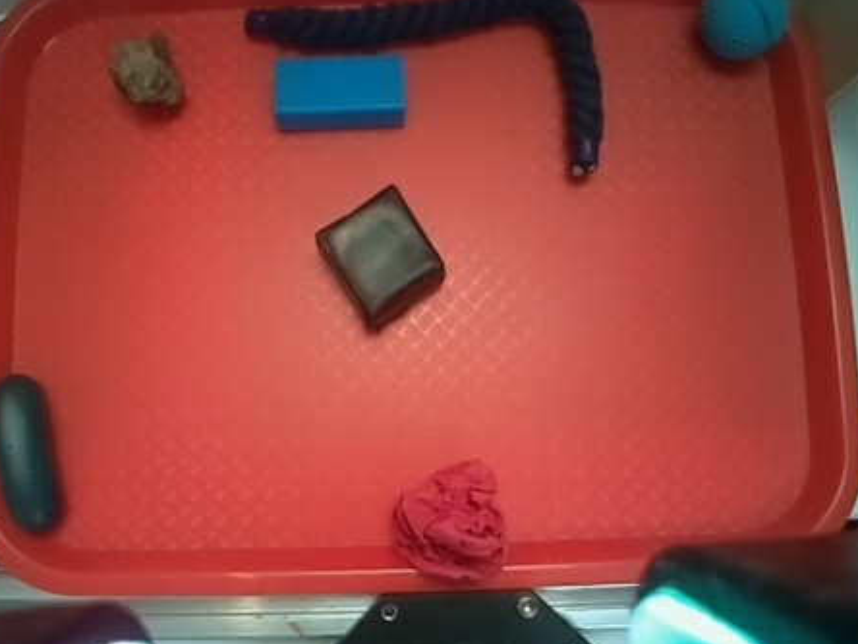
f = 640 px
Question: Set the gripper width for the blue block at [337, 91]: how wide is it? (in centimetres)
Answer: 3.3cm

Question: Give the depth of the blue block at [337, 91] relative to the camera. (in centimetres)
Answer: 28.3cm

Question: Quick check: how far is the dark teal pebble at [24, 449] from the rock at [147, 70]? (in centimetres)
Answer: 17.3cm

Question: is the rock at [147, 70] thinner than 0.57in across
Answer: No

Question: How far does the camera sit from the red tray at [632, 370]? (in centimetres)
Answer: 28.8cm

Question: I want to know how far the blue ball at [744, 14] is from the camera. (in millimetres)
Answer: 273mm

